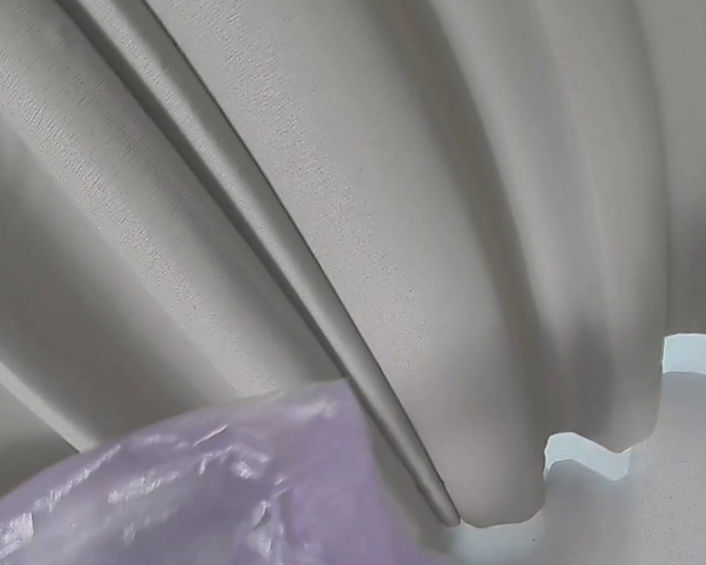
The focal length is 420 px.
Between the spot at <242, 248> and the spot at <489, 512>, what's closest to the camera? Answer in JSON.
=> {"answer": "spot at <242, 248>"}
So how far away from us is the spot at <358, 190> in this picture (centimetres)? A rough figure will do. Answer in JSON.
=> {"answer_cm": 21}
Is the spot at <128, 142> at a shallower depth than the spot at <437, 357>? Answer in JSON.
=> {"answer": true}
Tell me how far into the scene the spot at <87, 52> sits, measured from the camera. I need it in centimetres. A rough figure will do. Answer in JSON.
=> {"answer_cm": 15}
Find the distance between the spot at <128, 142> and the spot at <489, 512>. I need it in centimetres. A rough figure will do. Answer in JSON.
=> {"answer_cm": 40}
